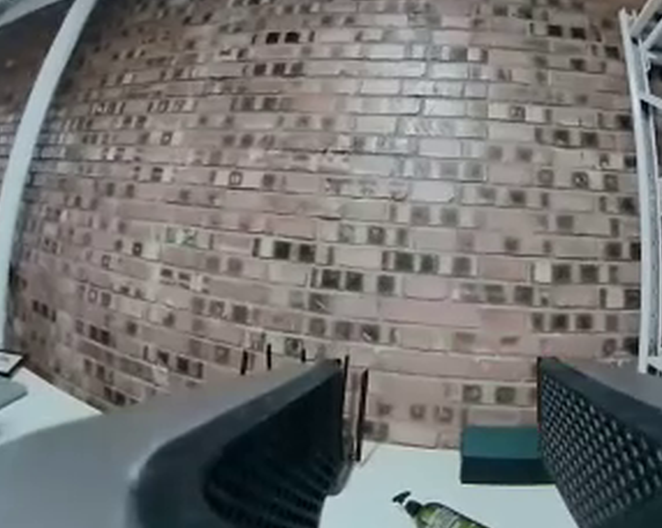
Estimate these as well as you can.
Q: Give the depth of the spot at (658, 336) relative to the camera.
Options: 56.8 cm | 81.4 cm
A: 56.8 cm
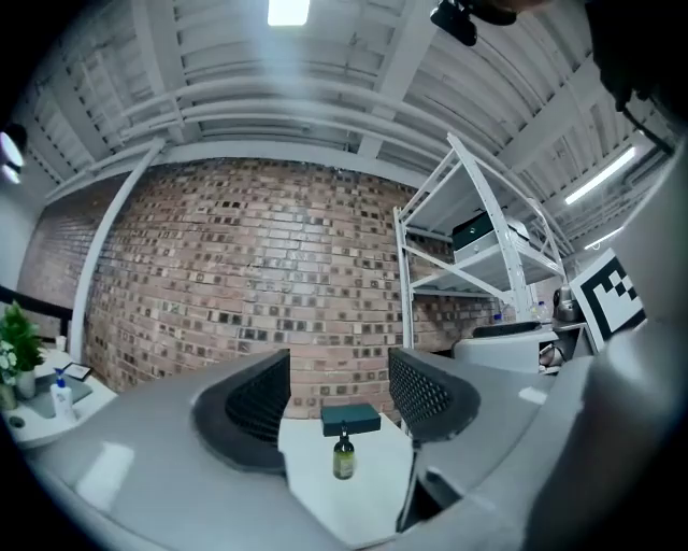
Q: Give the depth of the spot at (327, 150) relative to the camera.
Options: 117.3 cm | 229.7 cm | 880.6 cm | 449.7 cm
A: 117.3 cm
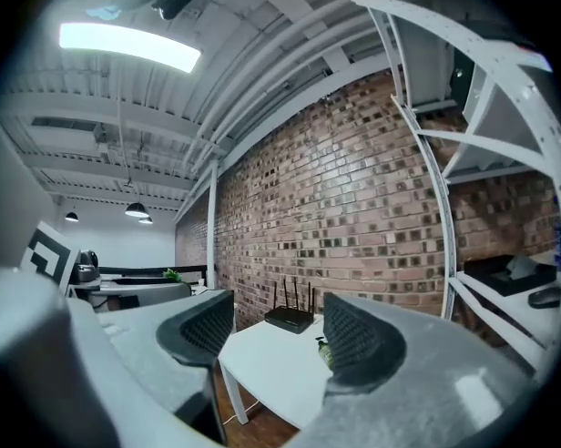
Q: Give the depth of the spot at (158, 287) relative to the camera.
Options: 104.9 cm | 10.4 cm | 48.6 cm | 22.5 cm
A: 10.4 cm
